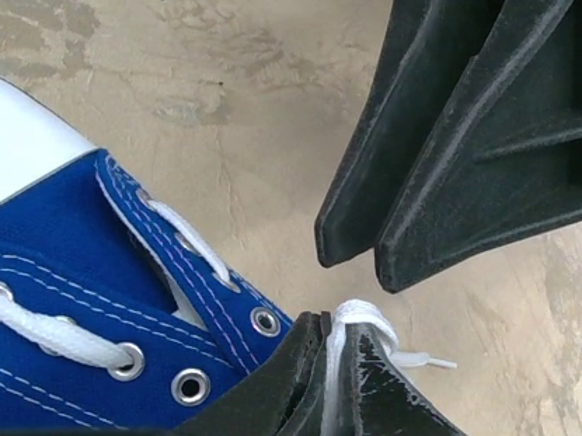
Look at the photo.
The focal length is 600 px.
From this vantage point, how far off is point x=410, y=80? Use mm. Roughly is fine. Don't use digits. One hundred fifty-three millimetres
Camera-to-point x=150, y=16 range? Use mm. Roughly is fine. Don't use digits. Two hundred ninety-four millimetres
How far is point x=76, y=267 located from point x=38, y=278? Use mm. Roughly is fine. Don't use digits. Ten millimetres
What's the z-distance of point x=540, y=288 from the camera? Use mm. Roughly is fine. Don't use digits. Three hundred eighty-five millimetres
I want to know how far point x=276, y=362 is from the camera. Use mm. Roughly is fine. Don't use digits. One hundred seven millimetres
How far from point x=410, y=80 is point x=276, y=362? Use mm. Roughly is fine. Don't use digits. Eighty-three millimetres
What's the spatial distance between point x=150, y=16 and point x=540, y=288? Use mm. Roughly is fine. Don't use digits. Two hundred eighty-seven millimetres
